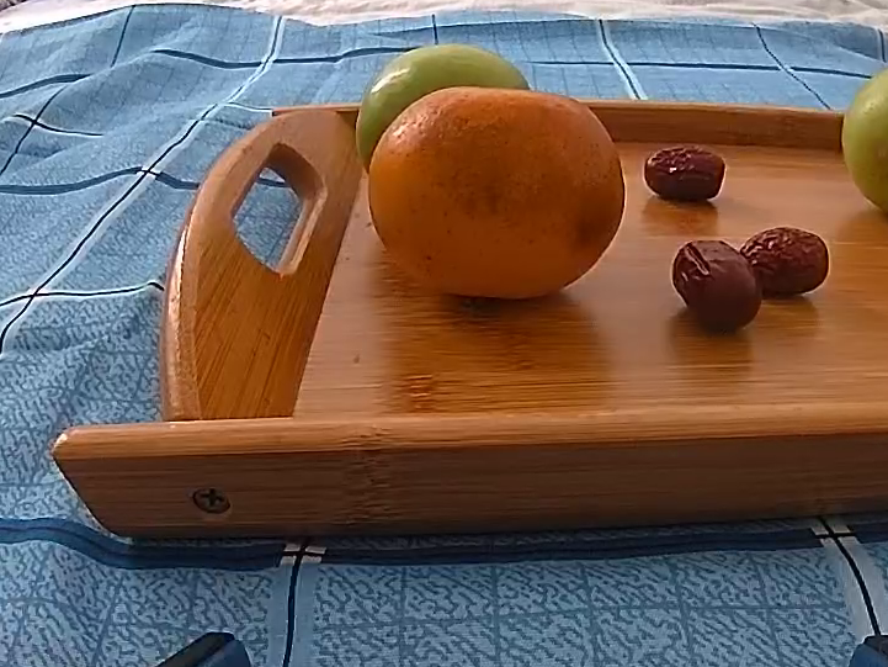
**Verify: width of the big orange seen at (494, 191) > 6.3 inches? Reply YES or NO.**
NO.

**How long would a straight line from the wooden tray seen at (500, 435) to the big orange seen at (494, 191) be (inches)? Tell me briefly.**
Estimated: 2.8 inches.

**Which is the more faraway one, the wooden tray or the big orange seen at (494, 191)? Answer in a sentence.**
The big orange sits farther back.

